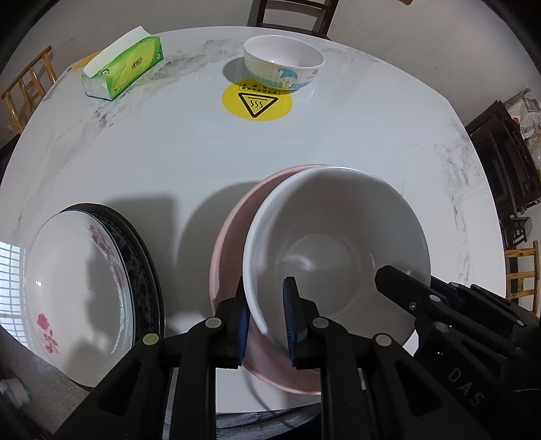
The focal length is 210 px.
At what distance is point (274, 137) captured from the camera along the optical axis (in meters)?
0.233

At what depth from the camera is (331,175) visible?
0.114 m

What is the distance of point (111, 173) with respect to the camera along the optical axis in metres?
0.189

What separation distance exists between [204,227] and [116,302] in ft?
0.377

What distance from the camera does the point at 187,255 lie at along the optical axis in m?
0.184

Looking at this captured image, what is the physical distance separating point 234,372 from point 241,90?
13.60 inches

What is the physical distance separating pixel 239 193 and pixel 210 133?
0.285 ft

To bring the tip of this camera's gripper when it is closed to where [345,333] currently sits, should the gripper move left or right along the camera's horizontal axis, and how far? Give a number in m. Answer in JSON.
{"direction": "right", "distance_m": 0.029}

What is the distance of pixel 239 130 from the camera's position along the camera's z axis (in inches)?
8.96

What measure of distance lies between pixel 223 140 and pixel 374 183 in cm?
17.6

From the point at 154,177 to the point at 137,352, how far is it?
191mm

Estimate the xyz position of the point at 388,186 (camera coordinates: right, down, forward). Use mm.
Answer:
(74, -27, 112)

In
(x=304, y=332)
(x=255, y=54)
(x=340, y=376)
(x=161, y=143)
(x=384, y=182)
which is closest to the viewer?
(x=340, y=376)

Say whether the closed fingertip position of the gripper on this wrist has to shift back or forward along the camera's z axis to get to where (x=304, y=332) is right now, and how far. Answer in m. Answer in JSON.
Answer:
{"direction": "back", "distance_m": 0.057}

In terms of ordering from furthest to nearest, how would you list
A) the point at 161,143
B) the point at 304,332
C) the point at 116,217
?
the point at 161,143
the point at 116,217
the point at 304,332

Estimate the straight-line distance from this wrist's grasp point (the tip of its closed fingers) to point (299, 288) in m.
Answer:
0.034

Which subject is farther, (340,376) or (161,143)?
(161,143)

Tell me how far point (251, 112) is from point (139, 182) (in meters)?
0.163

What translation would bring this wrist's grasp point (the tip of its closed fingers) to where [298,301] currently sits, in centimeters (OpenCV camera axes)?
(1.4, -0.1, -3.7)

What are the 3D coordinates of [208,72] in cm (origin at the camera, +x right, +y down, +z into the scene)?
(-9.9, -25.3, 25.2)

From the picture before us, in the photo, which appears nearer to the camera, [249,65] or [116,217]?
[116,217]

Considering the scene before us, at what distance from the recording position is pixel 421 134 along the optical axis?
303 mm

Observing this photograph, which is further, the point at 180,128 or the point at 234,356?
the point at 180,128

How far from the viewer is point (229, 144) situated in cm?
22.1

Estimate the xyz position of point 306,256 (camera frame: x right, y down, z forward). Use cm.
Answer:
(2.8, 2.0, 15.5)

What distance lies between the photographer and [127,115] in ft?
0.695

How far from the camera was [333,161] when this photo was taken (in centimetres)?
23.8
